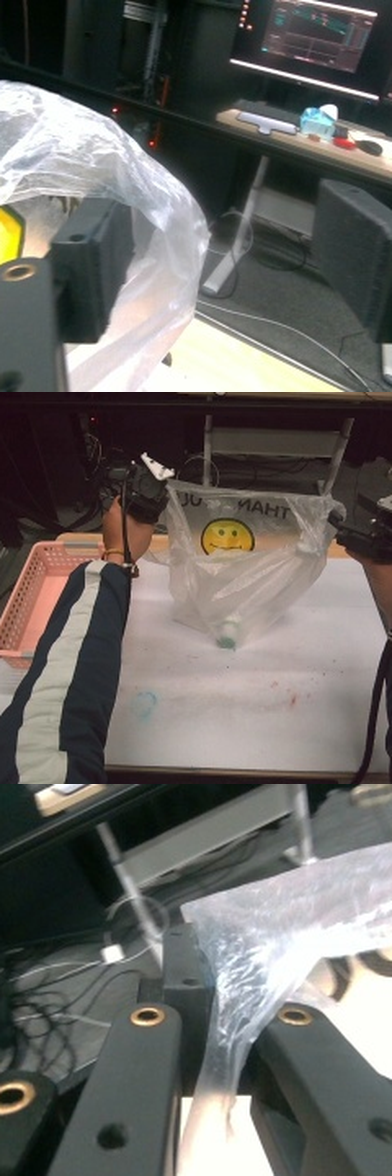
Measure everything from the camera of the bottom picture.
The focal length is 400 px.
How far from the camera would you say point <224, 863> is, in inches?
73.5 in or so.
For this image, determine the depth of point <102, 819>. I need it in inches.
Point <102, 819> sits about 32.0 in away.
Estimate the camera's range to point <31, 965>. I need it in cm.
179.1 cm, roughly.
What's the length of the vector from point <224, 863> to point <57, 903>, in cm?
~79.1 cm
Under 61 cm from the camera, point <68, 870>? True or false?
False.
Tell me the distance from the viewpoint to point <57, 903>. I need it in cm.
156.3 cm, roughly.
